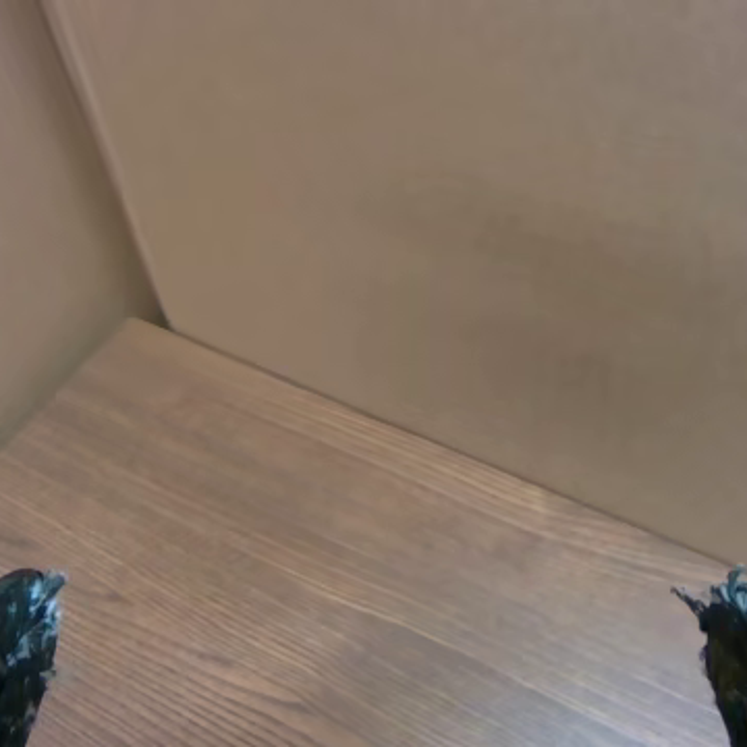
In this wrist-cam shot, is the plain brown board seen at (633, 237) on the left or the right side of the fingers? It's right for the plain brown board seen at (633, 237).
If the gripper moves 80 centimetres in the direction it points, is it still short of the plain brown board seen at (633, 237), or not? No.
